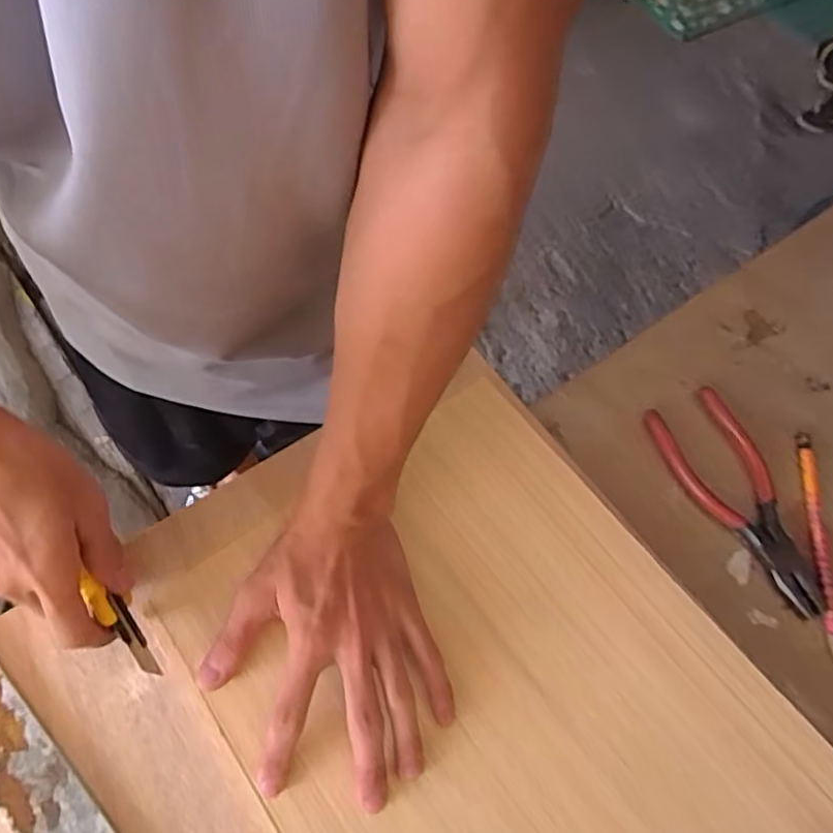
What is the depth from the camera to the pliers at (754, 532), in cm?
43.4
